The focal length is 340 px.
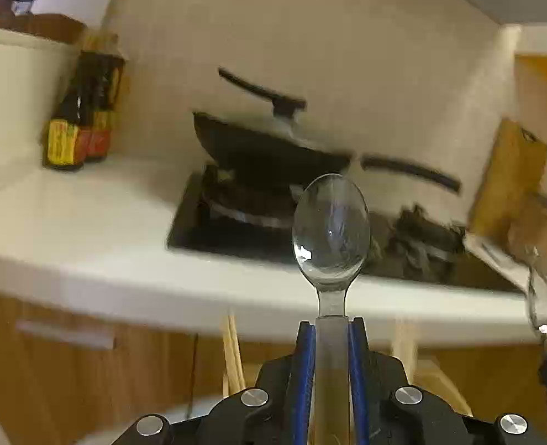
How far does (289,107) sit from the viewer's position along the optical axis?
1.993 ft

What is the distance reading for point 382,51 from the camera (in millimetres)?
844

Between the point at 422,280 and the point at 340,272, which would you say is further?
the point at 422,280

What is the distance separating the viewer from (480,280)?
59.8cm

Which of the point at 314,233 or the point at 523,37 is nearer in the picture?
the point at 314,233

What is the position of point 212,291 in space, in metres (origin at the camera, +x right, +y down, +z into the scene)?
(-0.067, 0.074, 0.360)

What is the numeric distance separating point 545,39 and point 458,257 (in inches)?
33.39

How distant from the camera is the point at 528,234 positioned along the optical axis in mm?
847

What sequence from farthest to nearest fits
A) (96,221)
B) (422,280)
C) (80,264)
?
(422,280)
(96,221)
(80,264)

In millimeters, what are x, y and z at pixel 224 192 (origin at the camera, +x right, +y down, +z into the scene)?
(-94, -57, 644)

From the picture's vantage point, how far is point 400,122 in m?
0.93

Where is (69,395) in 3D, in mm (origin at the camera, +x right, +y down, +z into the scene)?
(-315, 239, 389)

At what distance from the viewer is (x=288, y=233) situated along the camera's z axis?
22.53 inches

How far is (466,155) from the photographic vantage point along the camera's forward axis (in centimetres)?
99.6

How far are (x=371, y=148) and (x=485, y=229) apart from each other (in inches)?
21.22

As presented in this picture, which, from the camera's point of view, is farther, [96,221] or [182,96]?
[182,96]

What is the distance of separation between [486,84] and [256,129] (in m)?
0.90

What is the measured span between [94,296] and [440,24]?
1091 millimetres

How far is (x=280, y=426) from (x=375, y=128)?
37.75 inches

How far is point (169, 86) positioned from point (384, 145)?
62.8 cm

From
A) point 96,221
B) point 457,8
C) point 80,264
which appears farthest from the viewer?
point 457,8

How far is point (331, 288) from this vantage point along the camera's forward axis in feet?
0.45

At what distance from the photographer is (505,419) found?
0.188ft
